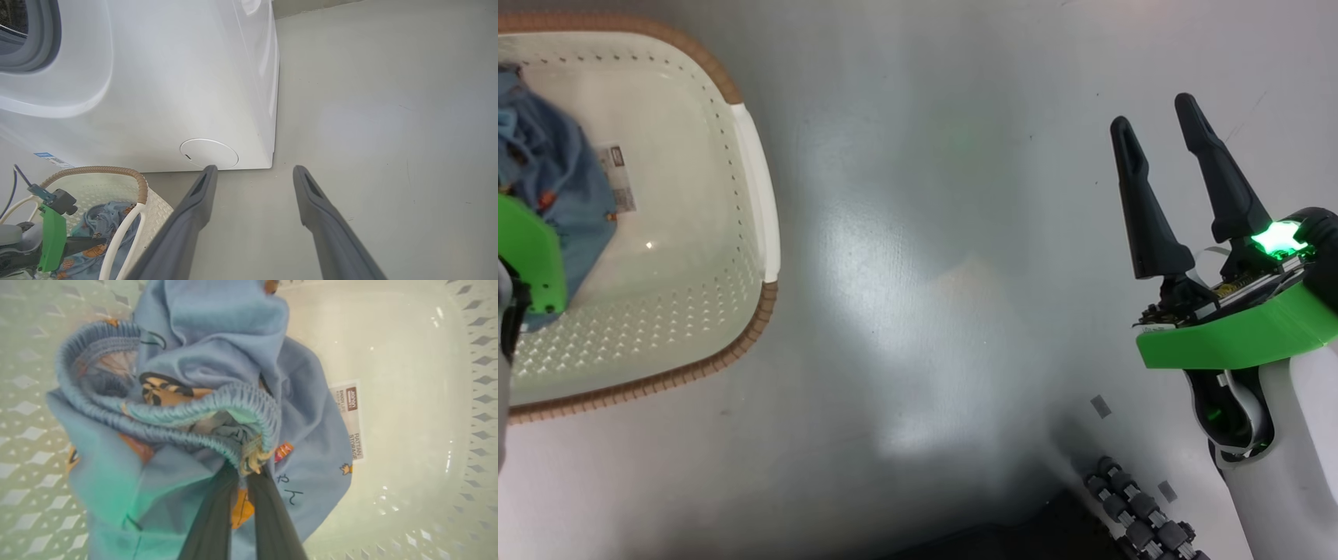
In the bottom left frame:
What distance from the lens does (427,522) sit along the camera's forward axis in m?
0.123

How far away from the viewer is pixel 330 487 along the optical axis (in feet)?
0.392

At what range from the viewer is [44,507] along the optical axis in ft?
0.307

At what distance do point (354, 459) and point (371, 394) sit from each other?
0.138 ft

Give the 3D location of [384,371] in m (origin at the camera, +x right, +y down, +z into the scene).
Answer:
(0.079, -0.026, 0.108)

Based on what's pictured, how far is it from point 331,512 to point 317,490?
2.4 centimetres

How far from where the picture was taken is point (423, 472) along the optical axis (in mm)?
119

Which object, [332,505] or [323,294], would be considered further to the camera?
[332,505]

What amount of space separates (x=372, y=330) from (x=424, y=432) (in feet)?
0.237

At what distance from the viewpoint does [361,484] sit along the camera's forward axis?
123 mm

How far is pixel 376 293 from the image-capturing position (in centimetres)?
9.5

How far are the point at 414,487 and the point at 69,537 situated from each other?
21.8cm

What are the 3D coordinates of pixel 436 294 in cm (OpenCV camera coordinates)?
(10.1, -6.5, 9.3)

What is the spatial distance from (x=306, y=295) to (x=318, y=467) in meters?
0.097

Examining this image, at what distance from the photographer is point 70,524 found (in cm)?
10.4

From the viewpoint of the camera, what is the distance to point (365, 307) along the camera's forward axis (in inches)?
3.89

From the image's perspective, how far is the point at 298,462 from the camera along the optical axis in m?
0.113

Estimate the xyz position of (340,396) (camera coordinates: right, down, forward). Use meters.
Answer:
(0.055, -0.011, 0.112)
